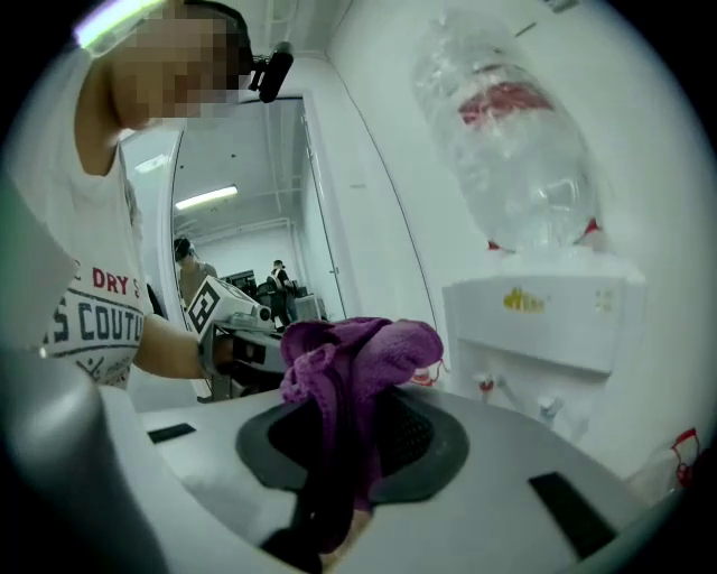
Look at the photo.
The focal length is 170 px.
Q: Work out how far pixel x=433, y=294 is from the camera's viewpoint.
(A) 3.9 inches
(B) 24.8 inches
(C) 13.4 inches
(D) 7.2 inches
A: B
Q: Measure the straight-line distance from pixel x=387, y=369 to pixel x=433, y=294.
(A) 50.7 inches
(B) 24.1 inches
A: B
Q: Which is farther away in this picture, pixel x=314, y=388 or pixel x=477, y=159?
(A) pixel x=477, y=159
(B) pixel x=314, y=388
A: A
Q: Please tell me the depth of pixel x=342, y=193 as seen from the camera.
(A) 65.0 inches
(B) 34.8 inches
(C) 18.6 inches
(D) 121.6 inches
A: B
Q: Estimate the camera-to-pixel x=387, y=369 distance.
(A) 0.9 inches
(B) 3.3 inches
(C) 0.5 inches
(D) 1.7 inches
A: B
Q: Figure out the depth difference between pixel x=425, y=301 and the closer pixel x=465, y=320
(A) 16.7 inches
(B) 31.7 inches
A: A
